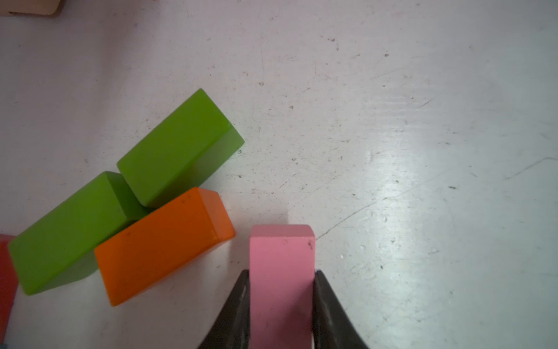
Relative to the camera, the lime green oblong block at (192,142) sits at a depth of 102 millimeters.
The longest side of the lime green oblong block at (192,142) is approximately 59 millimeters.
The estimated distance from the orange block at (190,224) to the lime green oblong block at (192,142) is 39 millimeters.
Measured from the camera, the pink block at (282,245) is 84 millimeters away.
